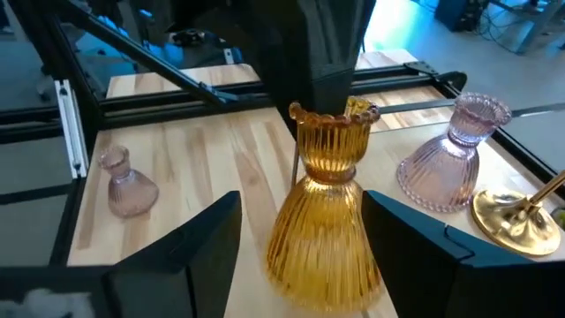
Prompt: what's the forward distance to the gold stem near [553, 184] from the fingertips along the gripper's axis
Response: About 0.096 m.

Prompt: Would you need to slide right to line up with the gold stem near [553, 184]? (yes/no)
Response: Yes

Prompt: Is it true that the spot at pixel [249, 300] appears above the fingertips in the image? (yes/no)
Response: No.

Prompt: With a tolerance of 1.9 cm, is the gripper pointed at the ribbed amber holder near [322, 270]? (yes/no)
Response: No

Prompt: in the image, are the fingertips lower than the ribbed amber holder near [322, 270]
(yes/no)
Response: No.

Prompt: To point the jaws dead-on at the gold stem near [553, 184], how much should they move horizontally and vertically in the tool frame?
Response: 0.193 m right, 0.038 m down.

